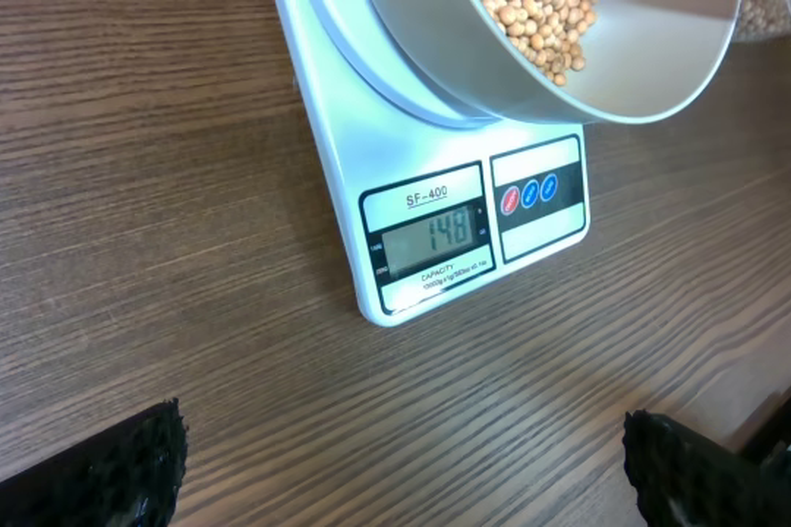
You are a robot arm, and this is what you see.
Operator: Report the depth value at the bowl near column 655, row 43. I need it in millimeters. Return JSON.
Robot: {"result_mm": 201}
Operator: Determine the vertical component, in the gripper camera image, of the bowl's offset from the gripper's pointing line. I need it in millimeters. Return JSON. Count up as positive.
Robot: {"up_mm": 69}
Operator: Does the end effector need a leftward or rightward shift to align with the bowl? Return JSON.
Robot: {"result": "right"}
Operator: What lateral offset separates the scale display near column 431, row 239 from the gripper's fingertips? I need it in millimeters. Return JSON. Use signs: + is right.
Robot: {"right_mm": 7}
Operator: Along the gripper's pointing direction, would the scale display near column 431, row 239 lie beyond a 200 mm advance? Return JSON.
Robot: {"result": false}
